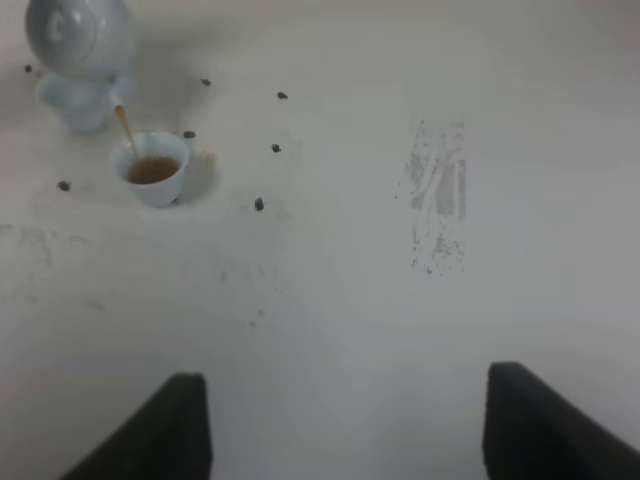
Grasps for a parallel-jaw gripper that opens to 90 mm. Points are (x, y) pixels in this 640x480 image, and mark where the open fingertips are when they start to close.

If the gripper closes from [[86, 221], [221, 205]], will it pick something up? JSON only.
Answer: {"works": false, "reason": "slips"}

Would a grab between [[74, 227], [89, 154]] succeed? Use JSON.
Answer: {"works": false, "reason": "misses"}

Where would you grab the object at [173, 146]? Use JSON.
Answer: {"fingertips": [[99, 197], [210, 165]]}

